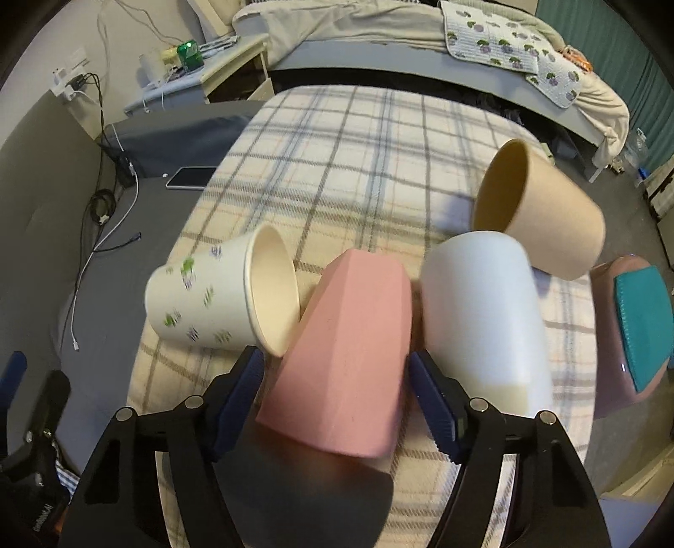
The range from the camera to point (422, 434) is 13.5 cm.
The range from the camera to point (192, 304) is 11.6 cm.
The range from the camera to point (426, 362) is 9.6 cm.
